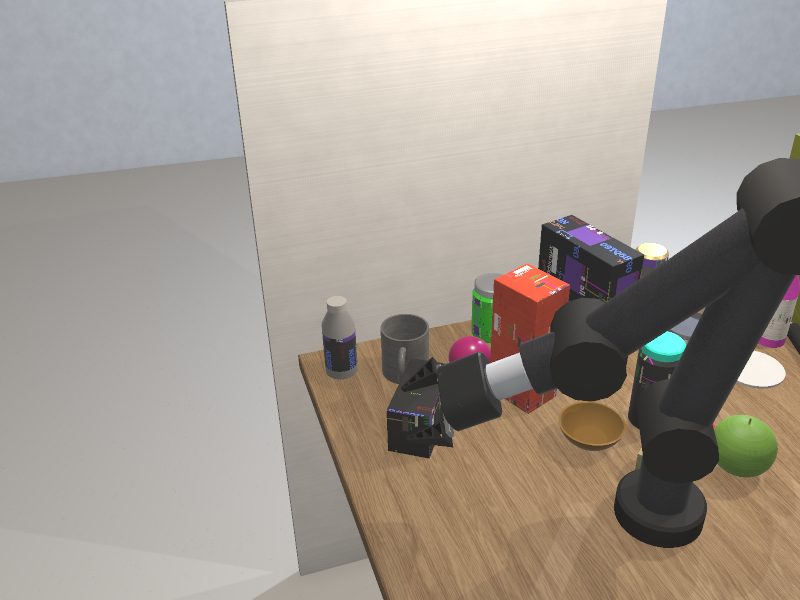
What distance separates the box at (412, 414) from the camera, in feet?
3.6 ft

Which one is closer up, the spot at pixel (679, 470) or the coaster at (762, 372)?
the spot at pixel (679, 470)

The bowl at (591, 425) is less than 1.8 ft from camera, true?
no

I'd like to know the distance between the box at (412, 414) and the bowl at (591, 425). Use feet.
0.9 ft

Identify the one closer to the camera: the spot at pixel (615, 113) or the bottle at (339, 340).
the bottle at (339, 340)

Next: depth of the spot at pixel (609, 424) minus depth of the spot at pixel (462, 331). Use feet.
-0.7 ft

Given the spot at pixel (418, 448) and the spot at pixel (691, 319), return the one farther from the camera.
the spot at pixel (691, 319)

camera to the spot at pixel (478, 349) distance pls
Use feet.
4.0 ft

